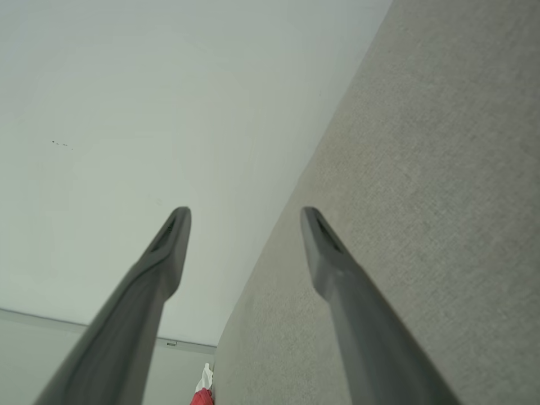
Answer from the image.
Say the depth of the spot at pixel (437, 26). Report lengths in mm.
241 millimeters
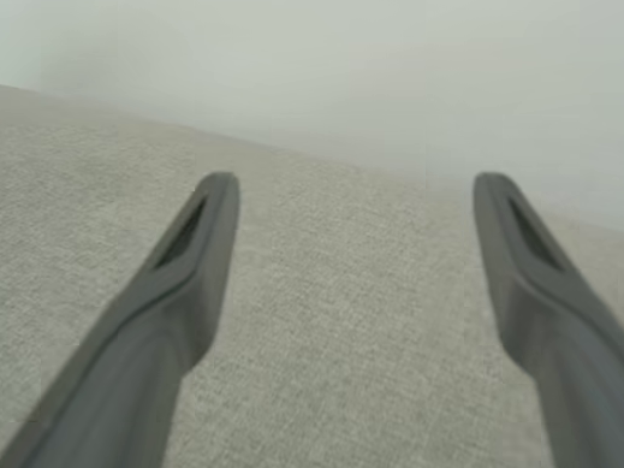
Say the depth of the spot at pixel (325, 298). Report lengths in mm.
252 millimeters
